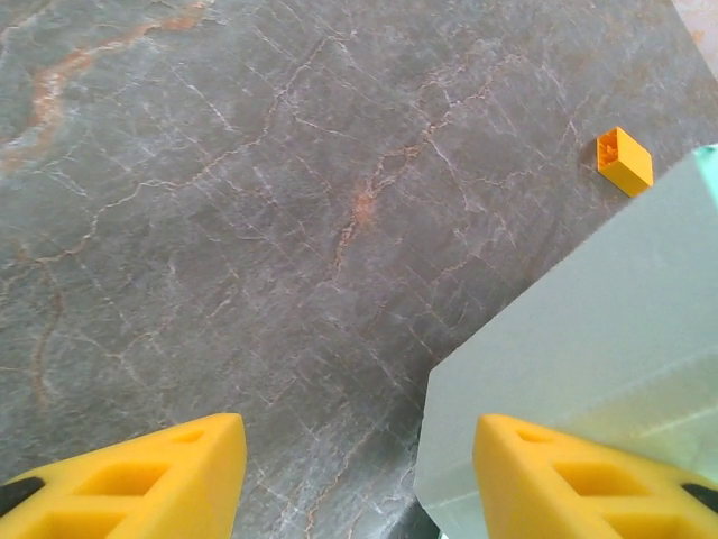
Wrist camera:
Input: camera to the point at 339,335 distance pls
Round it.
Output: About 16 cm
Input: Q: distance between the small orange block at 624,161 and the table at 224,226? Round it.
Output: About 27 cm
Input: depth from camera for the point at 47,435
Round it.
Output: About 11 cm
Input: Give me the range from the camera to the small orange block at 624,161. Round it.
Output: About 29 cm
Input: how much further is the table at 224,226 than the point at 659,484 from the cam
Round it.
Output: About 9 cm
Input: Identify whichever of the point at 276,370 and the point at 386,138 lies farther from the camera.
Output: The point at 386,138
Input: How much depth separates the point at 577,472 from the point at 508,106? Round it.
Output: About 20 cm
